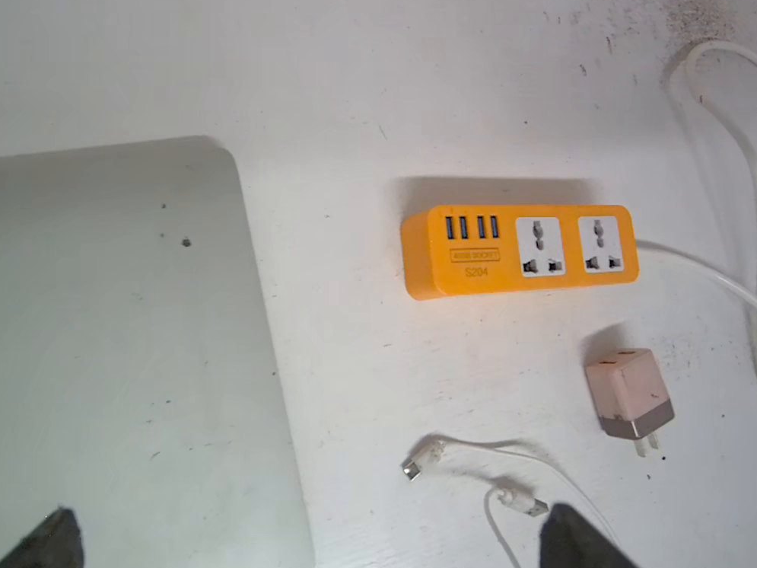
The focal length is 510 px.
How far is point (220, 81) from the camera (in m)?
0.294
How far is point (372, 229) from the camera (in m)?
0.310
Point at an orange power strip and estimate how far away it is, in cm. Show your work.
Position in the image: (473, 248)
Edges: (516, 206), (523, 290)
Size in pixels = sqrt((523 - 516)**2 + (290 - 206)**2) = 84 px
Actual size ~ 4.8 cm
Distance from the camera = focal length * actual size / size in pixels = 510 * 4.8 / 84 = 29.1 cm
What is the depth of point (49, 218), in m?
0.242
